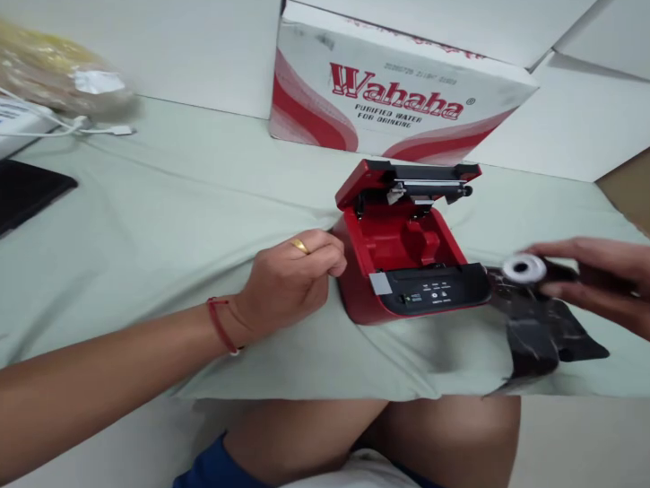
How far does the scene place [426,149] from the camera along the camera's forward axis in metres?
0.470

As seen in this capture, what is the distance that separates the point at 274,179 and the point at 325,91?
0.535 ft

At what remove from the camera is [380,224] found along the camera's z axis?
1.157 feet

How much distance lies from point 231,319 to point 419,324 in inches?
8.29

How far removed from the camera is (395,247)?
350 millimetres

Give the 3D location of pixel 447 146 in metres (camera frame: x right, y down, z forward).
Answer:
(0.207, -0.216, 0.461)

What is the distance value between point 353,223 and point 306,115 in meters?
0.256

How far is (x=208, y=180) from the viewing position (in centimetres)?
36.1

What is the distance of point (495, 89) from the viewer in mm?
353

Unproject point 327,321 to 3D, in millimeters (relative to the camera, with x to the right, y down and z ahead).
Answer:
(4, 107, 297)

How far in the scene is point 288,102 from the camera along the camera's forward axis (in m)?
0.383

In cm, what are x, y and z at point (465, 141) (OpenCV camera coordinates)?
(23.2, -22.3, 45.0)

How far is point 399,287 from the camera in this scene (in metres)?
0.241

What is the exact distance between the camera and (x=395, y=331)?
0.316m

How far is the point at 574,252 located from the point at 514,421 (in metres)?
0.363

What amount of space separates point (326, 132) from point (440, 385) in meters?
0.461

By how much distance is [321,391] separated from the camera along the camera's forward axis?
27.2 centimetres
